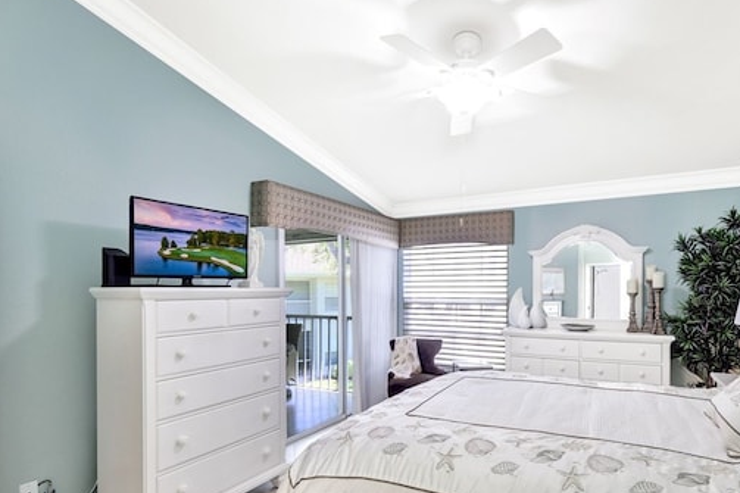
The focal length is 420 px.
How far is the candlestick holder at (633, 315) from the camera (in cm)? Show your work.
Edges: (633, 293), (633, 333)
Physical size ~ 37.6 cm
Size in the image = 333 - 293 = 40 px
Depth = focal length * physical size / size in the image = 420 * 37.6 / 40 = 394.8 cm
